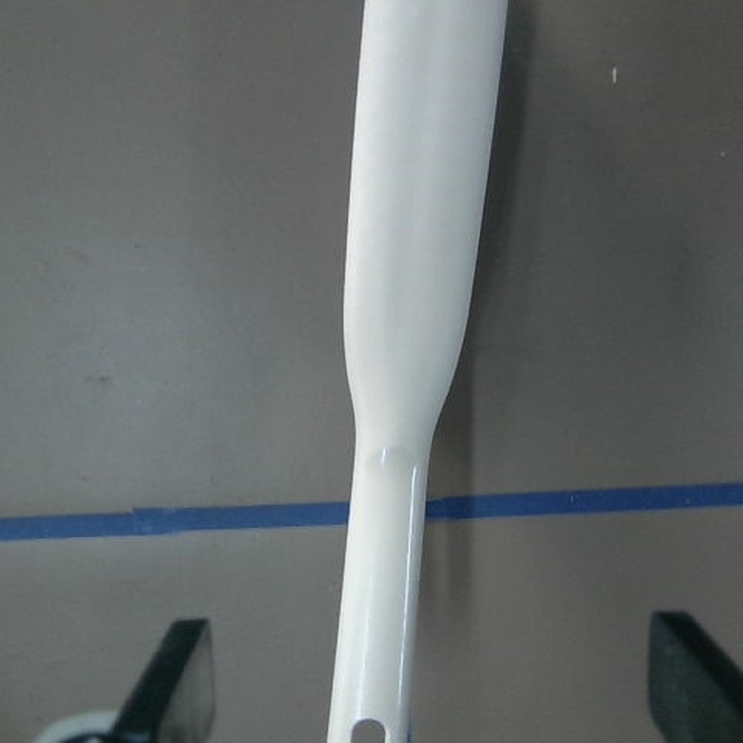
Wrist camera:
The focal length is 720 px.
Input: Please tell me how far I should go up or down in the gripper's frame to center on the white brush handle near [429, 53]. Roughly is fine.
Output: up by 141 millimeters
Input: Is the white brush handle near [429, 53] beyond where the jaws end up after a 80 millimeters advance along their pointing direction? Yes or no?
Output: no
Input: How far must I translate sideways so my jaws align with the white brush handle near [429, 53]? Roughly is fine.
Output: right by 3 millimeters
